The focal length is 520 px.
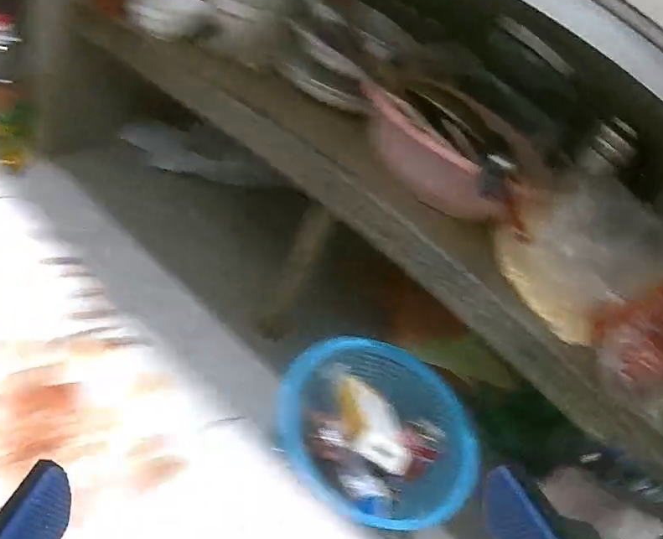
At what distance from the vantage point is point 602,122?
74.0 cm

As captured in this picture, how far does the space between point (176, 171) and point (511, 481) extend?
105.9 centimetres

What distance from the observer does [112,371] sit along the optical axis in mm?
206

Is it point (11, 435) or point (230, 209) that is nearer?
point (11, 435)

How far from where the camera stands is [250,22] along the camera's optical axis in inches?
29.17

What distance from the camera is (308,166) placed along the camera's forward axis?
2.114ft

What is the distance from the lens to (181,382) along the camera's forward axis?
0.745 feet

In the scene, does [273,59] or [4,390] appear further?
[273,59]

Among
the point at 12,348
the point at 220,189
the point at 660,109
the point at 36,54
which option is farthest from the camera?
the point at 220,189

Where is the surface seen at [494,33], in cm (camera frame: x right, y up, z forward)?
(26.1, 37.4, 72.6)

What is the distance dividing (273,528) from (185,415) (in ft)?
0.202

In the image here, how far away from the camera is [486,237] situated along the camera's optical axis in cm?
63.9

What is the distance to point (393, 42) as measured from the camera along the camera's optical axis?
2.389 ft

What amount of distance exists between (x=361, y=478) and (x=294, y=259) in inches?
13.11

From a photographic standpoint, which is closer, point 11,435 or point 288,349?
point 11,435

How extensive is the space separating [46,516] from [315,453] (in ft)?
1.686

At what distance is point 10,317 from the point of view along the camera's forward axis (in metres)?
0.203

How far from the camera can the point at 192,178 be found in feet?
3.524

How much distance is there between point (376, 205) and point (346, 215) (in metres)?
0.045

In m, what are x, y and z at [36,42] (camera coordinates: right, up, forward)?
(-0.544, 0.456, 0.805)

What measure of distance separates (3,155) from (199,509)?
0.957 metres

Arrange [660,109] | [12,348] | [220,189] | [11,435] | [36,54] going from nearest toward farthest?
[11,435], [12,348], [660,109], [36,54], [220,189]

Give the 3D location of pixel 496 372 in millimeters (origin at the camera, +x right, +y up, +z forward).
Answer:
(270, -160, 795)
